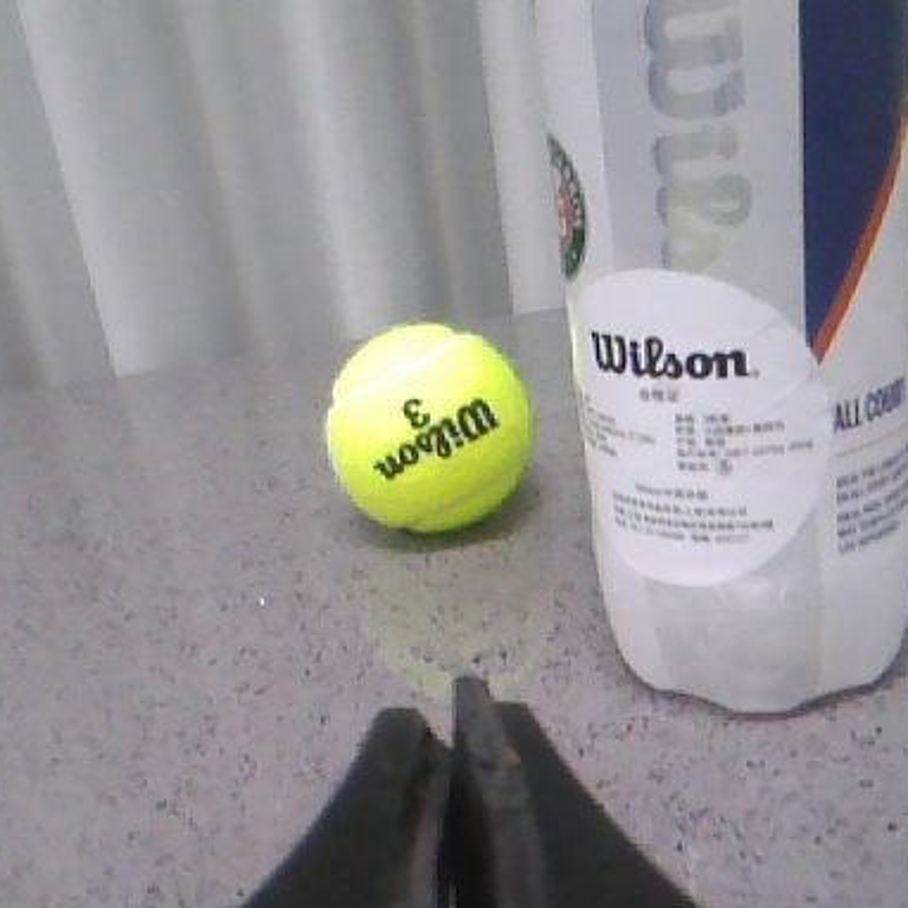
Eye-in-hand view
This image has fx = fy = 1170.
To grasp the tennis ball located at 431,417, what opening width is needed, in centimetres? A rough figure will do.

approx. 7 centimetres

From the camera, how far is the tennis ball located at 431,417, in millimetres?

approx. 356 millimetres

